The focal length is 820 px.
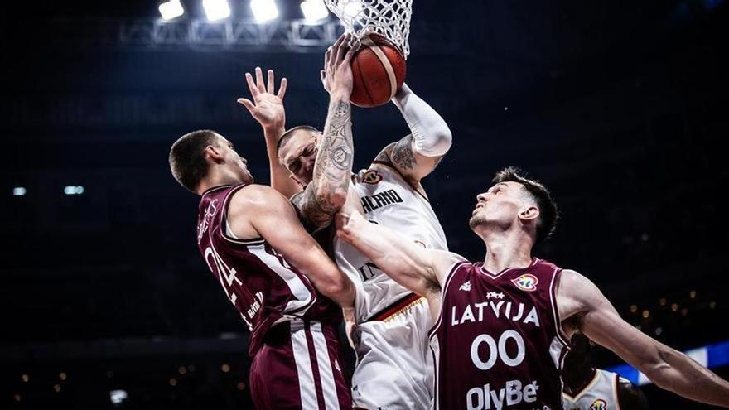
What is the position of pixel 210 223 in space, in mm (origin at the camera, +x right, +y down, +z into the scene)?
(-661, 78, 3543)

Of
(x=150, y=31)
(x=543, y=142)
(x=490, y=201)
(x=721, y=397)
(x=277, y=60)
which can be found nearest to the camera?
(x=721, y=397)

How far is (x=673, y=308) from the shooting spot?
1332cm

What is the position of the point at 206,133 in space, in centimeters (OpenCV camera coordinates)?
(-75, -34, 389)

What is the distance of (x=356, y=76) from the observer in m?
3.60

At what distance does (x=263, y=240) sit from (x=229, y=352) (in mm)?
11666

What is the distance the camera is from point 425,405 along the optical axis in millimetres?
3490

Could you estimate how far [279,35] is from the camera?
41.4 feet

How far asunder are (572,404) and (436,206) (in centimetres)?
1162

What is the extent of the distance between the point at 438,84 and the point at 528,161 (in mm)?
3408

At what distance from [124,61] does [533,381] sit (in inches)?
523

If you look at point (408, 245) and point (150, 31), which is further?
point (150, 31)

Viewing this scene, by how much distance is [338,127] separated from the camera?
350 cm

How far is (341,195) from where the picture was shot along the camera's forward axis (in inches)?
136

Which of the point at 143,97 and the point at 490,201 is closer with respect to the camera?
the point at 490,201

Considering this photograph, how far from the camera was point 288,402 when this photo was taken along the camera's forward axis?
3240mm

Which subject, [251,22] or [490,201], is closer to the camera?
[490,201]

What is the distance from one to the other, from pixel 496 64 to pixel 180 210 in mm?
7141

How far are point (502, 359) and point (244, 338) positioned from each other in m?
11.7

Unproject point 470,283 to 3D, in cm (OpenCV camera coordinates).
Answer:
(43, 32, 334)

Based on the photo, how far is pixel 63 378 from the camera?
14.5 metres

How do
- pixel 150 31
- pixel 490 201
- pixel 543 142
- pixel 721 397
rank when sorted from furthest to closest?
1. pixel 543 142
2. pixel 150 31
3. pixel 490 201
4. pixel 721 397

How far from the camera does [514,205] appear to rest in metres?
3.64
